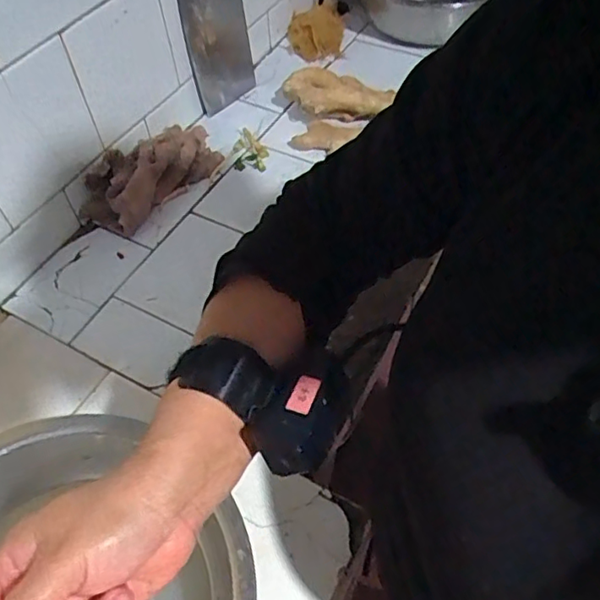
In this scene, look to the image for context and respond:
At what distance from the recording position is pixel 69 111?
632 mm

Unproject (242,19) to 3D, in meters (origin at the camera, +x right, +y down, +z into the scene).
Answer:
(-0.080, -0.386, 0.787)

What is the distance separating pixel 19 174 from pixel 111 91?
0.145m

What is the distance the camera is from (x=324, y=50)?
0.874 m

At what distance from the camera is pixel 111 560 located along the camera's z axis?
10.05 inches

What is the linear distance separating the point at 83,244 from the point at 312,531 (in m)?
0.435

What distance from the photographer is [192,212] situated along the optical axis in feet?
2.368

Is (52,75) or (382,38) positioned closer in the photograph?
(52,75)

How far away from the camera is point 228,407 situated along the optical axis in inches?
12.07

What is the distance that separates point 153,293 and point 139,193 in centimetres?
14.1

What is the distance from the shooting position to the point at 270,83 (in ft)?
2.793

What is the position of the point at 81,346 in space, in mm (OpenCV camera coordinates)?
(-237, 50, 619)

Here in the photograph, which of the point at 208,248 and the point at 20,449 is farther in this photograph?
the point at 208,248

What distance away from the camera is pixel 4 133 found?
578 millimetres

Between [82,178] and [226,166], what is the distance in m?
0.183

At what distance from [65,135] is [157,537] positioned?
51.5 centimetres

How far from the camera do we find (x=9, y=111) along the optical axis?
0.570m

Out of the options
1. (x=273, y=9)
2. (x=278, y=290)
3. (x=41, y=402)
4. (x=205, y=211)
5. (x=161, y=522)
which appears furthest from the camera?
(x=273, y=9)

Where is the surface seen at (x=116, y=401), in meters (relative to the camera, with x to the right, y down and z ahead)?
(-0.188, 0.104, 0.583)

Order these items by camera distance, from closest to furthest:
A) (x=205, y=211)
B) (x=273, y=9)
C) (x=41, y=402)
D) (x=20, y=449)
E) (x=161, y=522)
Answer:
(x=161, y=522)
(x=20, y=449)
(x=41, y=402)
(x=205, y=211)
(x=273, y=9)

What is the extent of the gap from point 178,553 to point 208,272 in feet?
1.369

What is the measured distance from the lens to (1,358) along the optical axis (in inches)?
24.37
